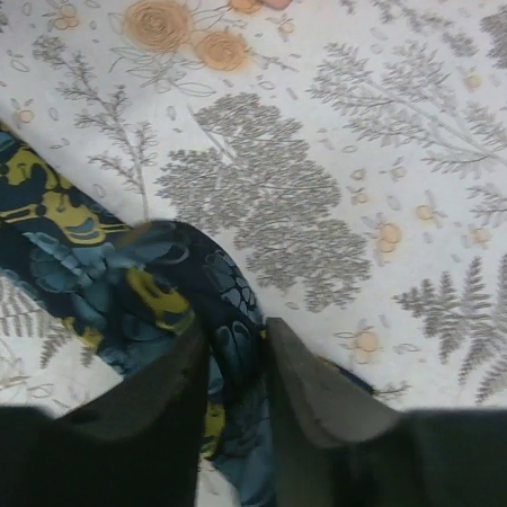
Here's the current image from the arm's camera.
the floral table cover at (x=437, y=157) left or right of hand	Right.
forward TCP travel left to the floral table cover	14.4 centimetres.
